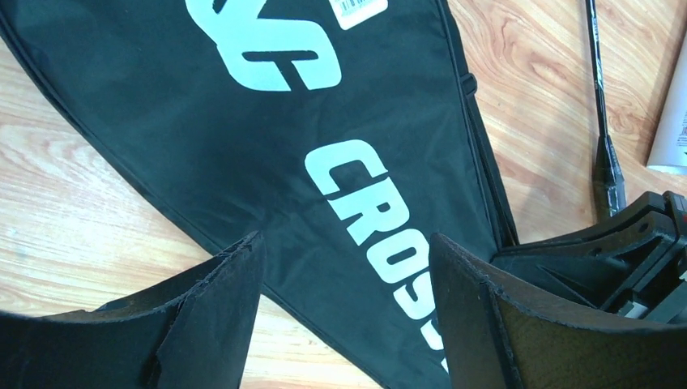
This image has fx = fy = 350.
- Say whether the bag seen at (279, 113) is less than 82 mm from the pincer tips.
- no
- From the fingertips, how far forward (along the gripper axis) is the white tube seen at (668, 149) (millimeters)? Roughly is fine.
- 183 mm
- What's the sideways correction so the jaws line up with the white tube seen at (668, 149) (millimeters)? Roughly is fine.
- right: 329 mm
